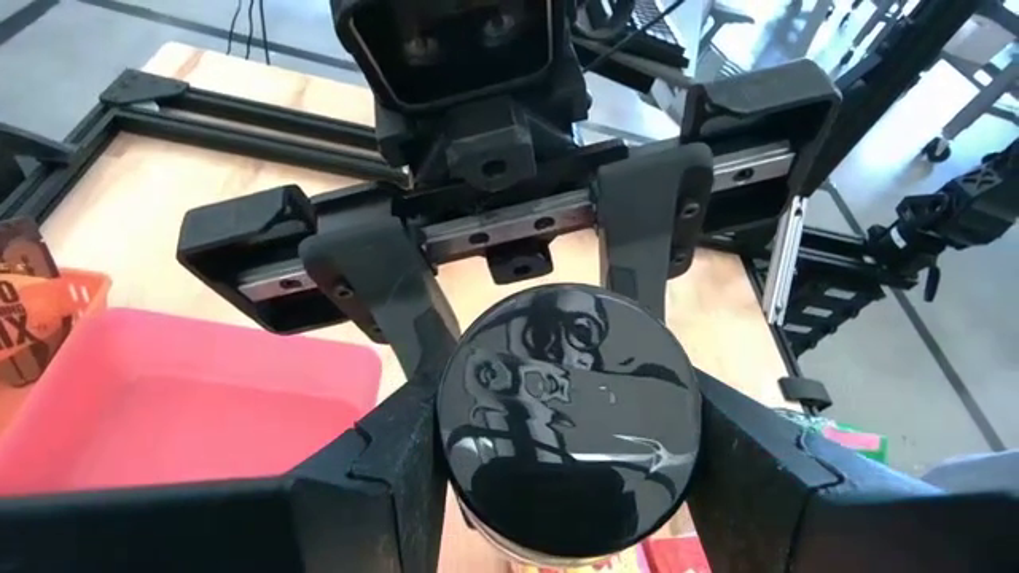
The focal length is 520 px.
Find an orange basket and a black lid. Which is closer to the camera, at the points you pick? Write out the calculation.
Orange basket: pixel (23, 366), depth ≈ 33.5 cm
Black lid: pixel (570, 392), depth ≈ 8.3 cm
Comparison: 8.3 < 33.5
Closer: black lid
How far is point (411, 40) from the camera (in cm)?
11.9
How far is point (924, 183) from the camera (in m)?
2.678
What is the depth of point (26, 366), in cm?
33.5
